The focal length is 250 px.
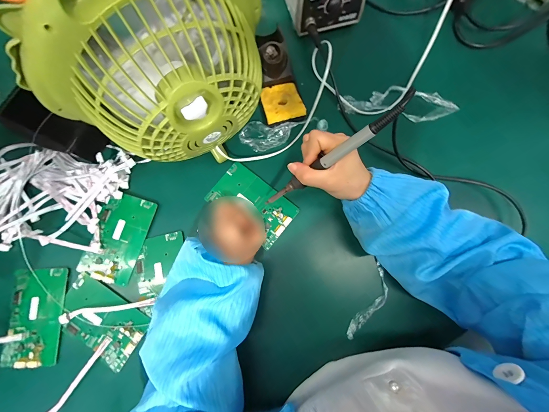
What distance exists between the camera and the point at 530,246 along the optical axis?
0.974 feet

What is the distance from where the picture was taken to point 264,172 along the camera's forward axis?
410 millimetres

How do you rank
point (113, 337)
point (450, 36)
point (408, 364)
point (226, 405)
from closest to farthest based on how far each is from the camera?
point (408, 364) → point (226, 405) → point (113, 337) → point (450, 36)

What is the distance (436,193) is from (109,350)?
49.2cm

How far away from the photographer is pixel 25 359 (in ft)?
1.15

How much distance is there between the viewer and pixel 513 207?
38.3 centimetres

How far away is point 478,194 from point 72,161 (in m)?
0.67

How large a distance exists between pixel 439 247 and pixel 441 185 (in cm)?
7.8

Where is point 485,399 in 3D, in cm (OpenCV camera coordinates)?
(16.4, 15.0, 19.5)

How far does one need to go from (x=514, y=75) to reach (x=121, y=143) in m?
0.63

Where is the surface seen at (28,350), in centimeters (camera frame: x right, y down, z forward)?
(-34.9, 20.5, 35.5)

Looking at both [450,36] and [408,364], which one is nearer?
[408,364]

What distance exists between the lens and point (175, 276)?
1.118 ft

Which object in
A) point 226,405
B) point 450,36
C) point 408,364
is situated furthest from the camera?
point 450,36

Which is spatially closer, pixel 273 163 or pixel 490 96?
pixel 273 163

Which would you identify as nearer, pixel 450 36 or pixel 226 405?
pixel 226 405

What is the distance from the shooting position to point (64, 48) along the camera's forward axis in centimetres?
20.7

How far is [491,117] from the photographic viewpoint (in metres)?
0.51

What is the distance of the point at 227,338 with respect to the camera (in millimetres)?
286

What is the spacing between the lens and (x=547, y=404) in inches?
6.09

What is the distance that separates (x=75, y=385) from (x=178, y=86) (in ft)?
1.39

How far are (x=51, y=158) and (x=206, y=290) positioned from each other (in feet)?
1.17

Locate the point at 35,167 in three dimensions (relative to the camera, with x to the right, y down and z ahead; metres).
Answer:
(-0.379, -0.061, 0.397)
